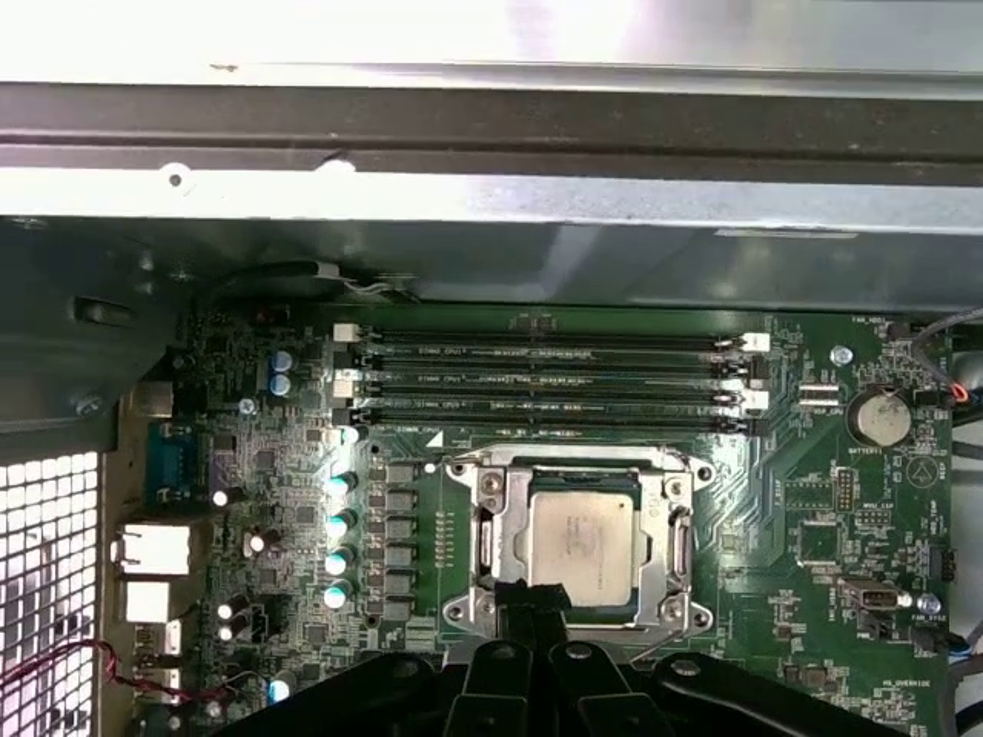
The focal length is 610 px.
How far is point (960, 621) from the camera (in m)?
0.244
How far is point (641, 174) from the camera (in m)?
0.085
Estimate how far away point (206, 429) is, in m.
0.234
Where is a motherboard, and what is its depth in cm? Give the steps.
Location: (725, 479)
Endpoints: (207, 517), (948, 520)
Apparent span = √((948 - 207)² + (520 - 517)²) = 741 px
Real span ≈ 28.1 cm
Distance = focal length · real span / apparent span = 610 · 28.1 / 741 = 23.1 cm
